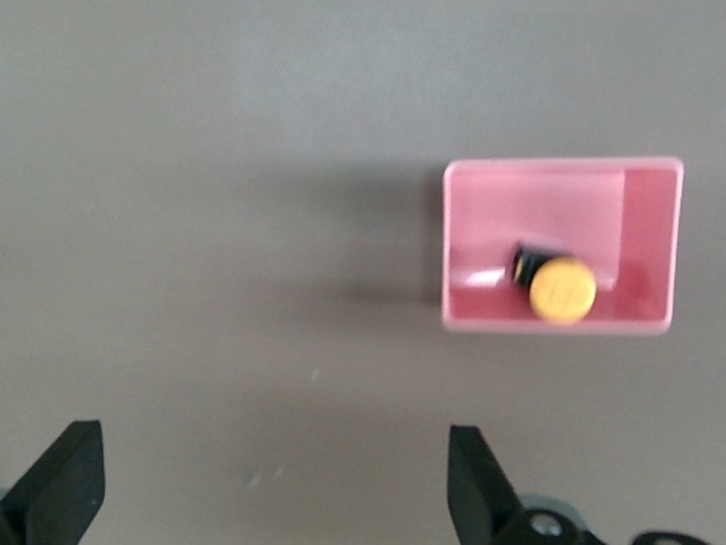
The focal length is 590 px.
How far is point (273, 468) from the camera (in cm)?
50.0
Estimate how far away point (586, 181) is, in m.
0.43
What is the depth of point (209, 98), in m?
0.45
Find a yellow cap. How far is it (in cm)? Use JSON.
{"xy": [565, 285], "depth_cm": 36.7}
